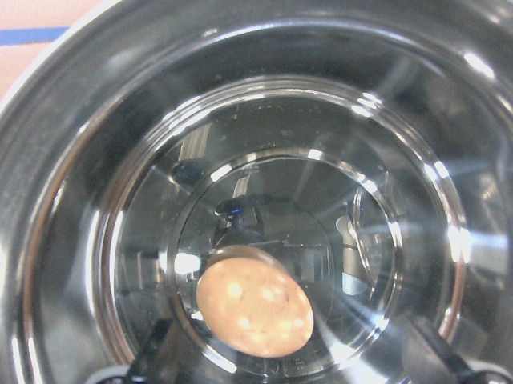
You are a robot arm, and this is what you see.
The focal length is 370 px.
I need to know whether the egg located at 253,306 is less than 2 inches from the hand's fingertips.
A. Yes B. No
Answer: A. Yes
